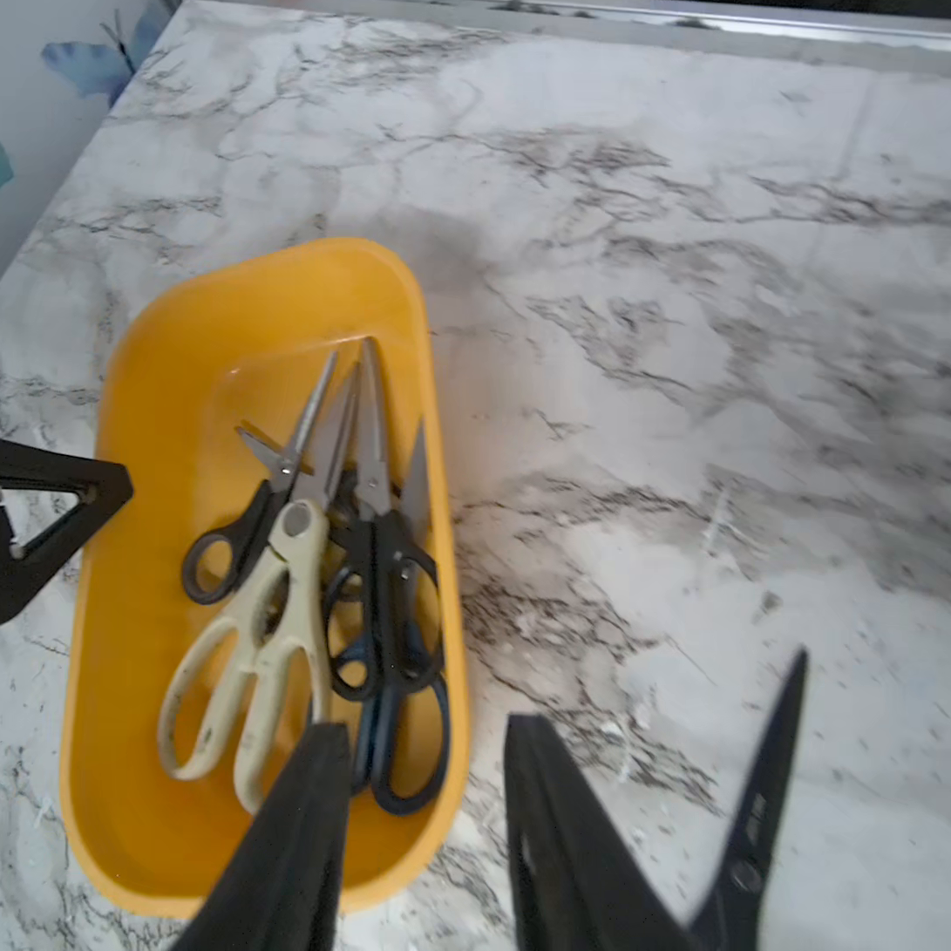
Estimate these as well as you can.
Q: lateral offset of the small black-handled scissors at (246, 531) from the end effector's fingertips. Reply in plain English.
I'd say 7.9 centimeters to the left.
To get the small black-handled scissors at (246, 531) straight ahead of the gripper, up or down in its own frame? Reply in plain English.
It's down in the gripper's frame.
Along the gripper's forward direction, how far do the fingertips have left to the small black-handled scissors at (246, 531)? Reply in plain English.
Roughly 16.9 centimeters ahead of the tips.
